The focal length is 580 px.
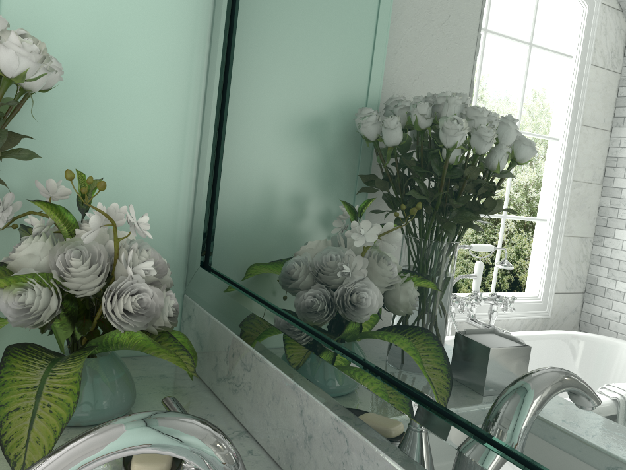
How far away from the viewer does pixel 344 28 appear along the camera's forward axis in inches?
30.7

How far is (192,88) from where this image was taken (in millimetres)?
1192

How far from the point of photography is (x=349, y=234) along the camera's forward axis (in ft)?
2.46

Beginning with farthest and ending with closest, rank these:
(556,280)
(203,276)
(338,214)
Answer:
(203,276), (338,214), (556,280)

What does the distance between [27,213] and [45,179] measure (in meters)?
0.12

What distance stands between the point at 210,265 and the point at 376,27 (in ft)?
2.03

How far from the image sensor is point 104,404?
35.7 inches

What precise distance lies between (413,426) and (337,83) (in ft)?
1.47

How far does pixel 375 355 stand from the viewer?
0.69 meters

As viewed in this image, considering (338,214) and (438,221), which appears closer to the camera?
(438,221)

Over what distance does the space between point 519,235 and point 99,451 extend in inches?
15.9

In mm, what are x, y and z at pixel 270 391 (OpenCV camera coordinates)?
(-65, 236, 889)

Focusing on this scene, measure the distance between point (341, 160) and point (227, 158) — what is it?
1.31ft

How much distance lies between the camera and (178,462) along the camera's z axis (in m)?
0.78

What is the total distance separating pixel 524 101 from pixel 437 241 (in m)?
0.17

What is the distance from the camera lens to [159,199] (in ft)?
3.92

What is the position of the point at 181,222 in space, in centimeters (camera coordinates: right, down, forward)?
(-28, -3, 123)

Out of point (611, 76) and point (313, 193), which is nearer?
point (611, 76)

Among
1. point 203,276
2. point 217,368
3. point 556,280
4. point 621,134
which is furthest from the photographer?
point 203,276

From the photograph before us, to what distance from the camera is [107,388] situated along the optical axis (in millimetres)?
916

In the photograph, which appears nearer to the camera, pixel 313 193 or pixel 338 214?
pixel 338 214

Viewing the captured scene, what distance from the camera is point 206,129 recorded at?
1177 millimetres

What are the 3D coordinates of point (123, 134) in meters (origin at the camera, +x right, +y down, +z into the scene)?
(-0.37, -0.20, 1.14)
